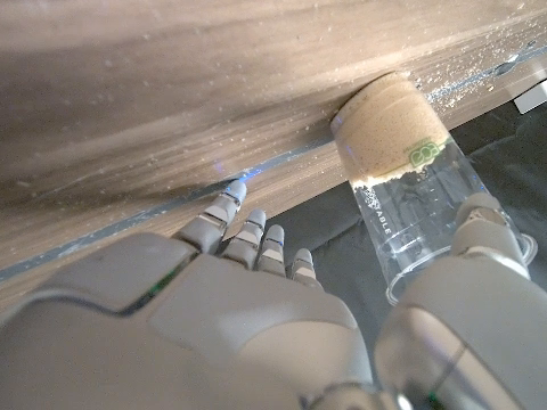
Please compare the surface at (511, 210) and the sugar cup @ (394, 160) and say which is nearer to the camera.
The sugar cup @ (394, 160) sits closer.
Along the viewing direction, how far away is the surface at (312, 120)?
Close to 6.4 inches.
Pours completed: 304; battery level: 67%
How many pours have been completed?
304 pours have been completed.
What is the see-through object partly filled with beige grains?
A clear plastic cup
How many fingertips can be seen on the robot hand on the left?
Four
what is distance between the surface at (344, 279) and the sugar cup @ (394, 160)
About 14.4 inches.
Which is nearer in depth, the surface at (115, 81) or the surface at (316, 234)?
The surface at (115, 81) is nearer the lens.
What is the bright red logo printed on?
The logo is green, not red; it's on the clear cup.
